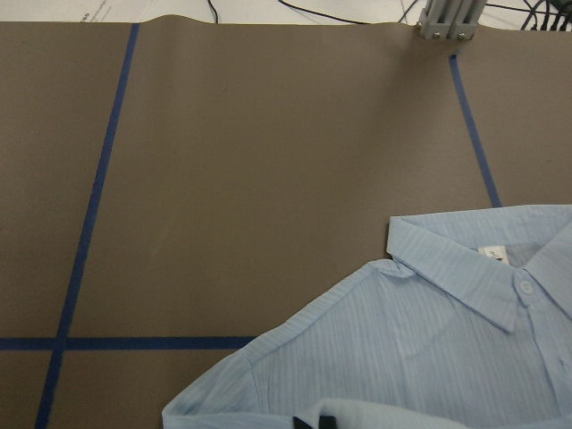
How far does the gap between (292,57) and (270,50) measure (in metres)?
0.030

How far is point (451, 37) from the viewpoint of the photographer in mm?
524

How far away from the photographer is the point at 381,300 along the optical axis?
0.356 meters

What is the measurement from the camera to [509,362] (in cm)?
33.7

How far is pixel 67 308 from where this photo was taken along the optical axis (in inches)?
13.95

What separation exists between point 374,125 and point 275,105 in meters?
0.114

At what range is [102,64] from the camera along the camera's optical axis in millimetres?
494

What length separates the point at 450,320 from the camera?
0.351 metres

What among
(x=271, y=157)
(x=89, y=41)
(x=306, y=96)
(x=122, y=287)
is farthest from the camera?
(x=89, y=41)

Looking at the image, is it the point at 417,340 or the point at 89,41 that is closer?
the point at 417,340

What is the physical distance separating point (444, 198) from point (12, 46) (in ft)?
1.760

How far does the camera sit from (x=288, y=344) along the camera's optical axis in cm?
34.0

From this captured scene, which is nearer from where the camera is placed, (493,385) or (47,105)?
(493,385)

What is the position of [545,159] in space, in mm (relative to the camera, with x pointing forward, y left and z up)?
(448, -280, 62)

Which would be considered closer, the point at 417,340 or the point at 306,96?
the point at 417,340

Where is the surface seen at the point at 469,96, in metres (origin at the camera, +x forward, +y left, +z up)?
(0.489, -0.216, 0.142)

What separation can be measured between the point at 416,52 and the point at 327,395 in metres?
0.419

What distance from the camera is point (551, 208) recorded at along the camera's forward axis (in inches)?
16.36

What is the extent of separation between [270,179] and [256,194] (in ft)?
0.074

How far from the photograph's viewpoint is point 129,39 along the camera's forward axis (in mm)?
516

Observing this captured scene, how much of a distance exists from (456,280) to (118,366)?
29.5cm

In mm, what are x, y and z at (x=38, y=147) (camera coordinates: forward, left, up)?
(434, 259, 72)

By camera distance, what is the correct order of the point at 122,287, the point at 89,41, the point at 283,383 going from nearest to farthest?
the point at 283,383
the point at 122,287
the point at 89,41
